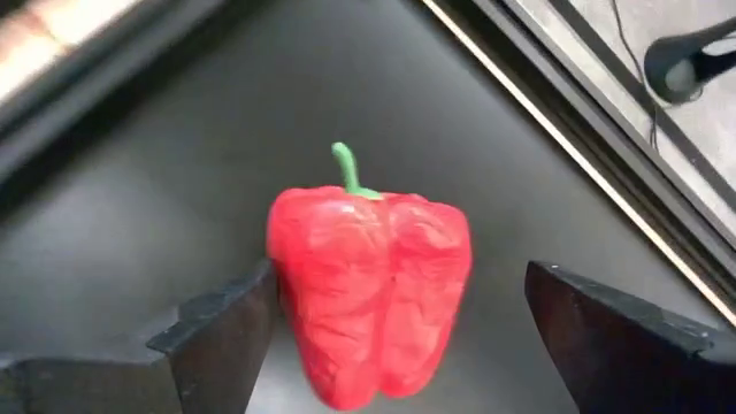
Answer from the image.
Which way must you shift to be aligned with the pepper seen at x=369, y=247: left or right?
Left

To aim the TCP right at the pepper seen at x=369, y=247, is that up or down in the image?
Up

